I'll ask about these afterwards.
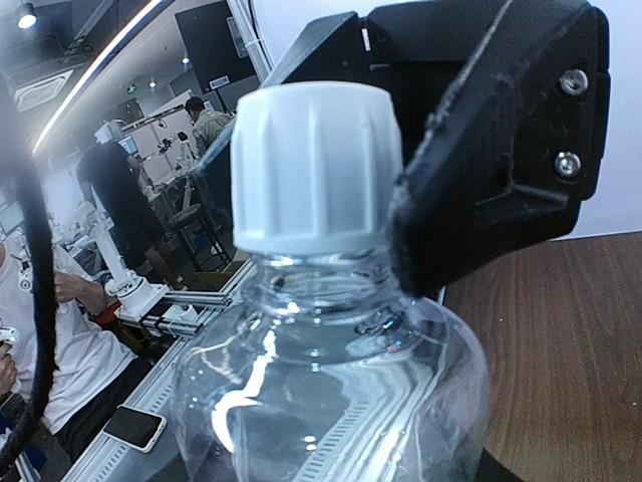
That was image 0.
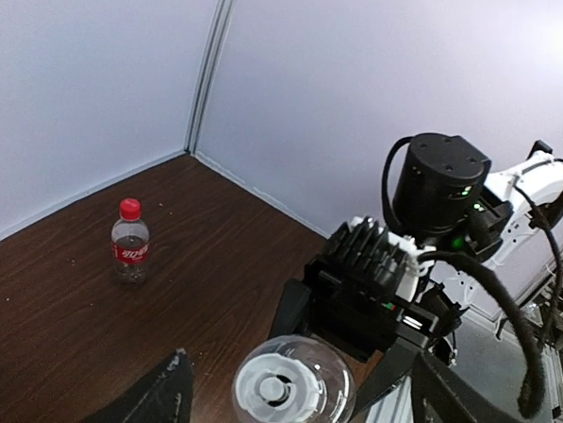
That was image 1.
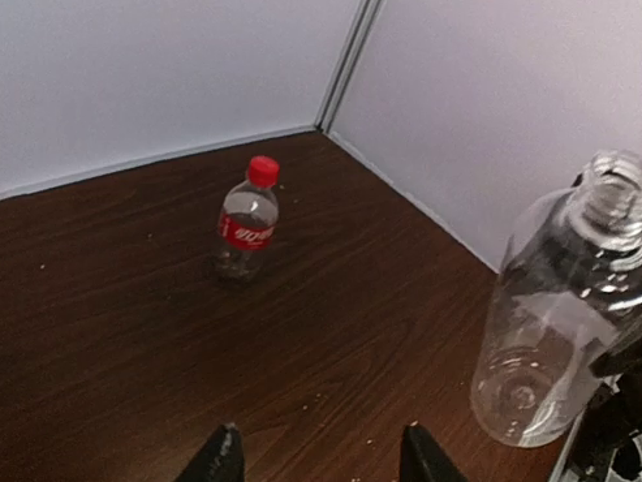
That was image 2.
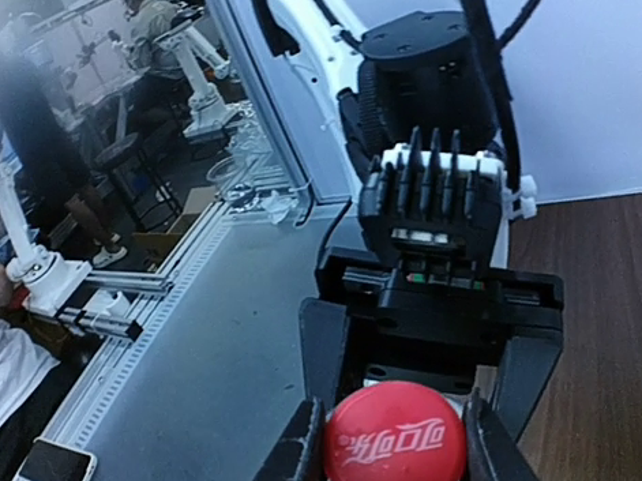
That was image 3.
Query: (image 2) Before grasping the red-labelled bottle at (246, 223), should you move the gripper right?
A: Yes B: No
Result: B
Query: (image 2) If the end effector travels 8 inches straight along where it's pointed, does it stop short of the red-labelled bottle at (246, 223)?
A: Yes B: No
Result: A
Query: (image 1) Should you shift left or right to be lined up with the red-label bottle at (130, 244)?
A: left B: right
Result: A
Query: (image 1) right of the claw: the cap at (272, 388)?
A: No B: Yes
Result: A
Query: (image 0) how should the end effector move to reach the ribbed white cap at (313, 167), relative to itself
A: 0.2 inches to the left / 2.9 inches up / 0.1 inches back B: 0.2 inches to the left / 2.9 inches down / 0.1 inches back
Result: A
